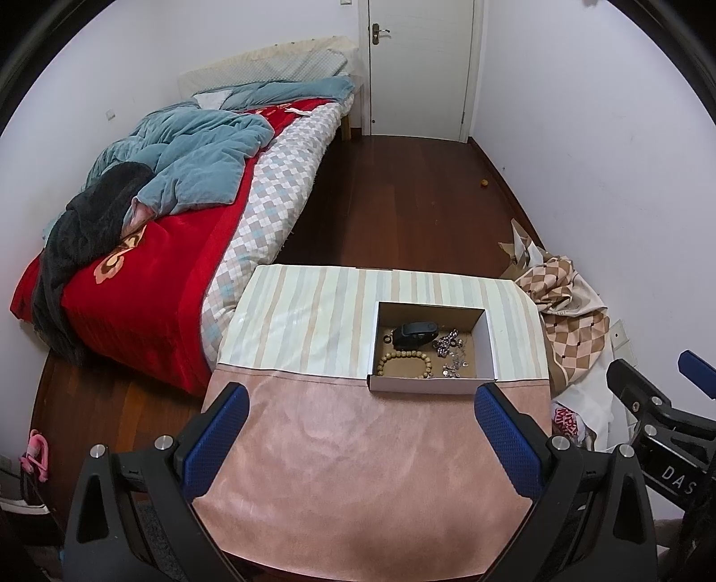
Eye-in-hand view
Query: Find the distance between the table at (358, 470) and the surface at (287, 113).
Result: 1410 mm
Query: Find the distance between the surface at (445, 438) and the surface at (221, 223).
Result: 620 mm
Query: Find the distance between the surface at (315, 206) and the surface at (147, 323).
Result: 1099 mm
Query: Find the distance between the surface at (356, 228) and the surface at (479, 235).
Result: 603 mm
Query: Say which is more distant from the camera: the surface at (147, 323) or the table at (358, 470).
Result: The surface at (147, 323)
